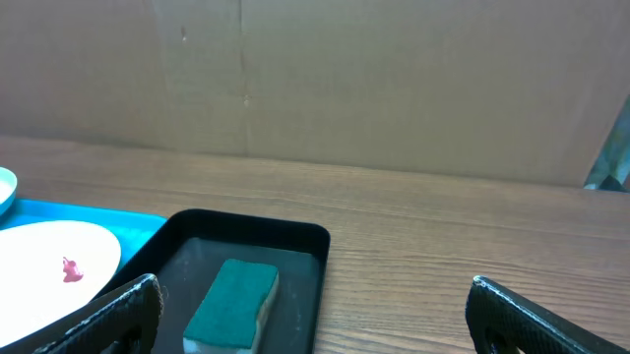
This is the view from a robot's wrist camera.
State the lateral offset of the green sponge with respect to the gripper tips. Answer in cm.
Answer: 7.1 cm left, roughly.
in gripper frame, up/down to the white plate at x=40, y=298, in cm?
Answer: 15.7 cm down relative to the gripper axis.
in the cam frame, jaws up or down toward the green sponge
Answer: Down.
